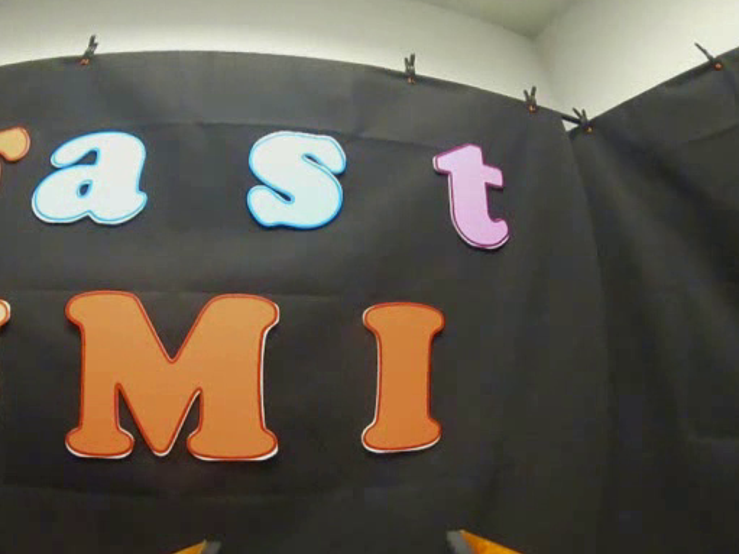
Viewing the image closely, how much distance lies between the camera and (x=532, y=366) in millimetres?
1125

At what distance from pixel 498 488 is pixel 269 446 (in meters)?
0.56

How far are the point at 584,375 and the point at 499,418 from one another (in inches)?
12.68

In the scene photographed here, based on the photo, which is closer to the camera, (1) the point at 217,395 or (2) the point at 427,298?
(1) the point at 217,395

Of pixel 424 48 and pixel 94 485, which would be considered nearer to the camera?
pixel 94 485

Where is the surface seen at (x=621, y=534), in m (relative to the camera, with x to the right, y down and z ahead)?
(0.718, 0.758, 0.979)

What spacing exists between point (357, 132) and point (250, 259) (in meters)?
0.50

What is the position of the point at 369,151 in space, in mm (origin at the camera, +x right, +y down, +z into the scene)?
(5, -372, 1177)

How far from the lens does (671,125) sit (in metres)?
1.18

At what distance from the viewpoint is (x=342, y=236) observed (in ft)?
3.47

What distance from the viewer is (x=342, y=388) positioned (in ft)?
3.06

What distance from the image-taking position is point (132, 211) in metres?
0.92

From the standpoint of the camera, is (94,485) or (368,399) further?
(368,399)

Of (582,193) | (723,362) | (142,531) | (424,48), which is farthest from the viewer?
(424,48)

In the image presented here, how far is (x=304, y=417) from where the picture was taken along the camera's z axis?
34.79 inches

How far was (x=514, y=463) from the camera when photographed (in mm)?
1017

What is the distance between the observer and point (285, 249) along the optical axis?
100.0cm

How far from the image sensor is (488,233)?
1212mm

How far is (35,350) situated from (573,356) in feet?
4.19

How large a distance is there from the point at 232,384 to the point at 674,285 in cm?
114.8

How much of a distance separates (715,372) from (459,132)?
101.7 centimetres

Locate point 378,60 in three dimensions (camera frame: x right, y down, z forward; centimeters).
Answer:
(5.7, -110.8, 189.3)

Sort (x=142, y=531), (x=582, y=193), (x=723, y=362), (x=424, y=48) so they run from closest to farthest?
(x=142, y=531)
(x=723, y=362)
(x=582, y=193)
(x=424, y=48)
